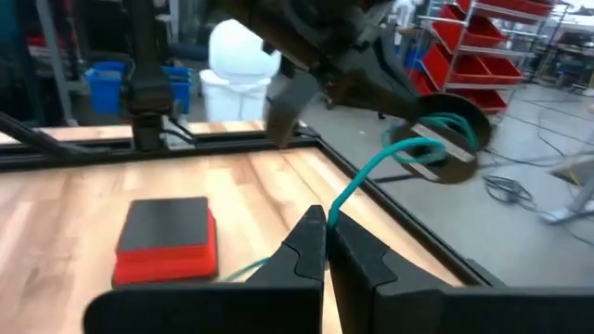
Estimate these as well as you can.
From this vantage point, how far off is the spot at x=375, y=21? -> 0.24 m
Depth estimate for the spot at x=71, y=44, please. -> 2.28 m
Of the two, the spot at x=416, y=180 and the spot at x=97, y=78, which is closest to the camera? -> the spot at x=97, y=78
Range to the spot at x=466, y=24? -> 2.49 m
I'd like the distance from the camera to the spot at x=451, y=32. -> 2.60 m
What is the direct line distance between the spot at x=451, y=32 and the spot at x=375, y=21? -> 2.89 m
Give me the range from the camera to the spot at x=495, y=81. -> 3.00 m
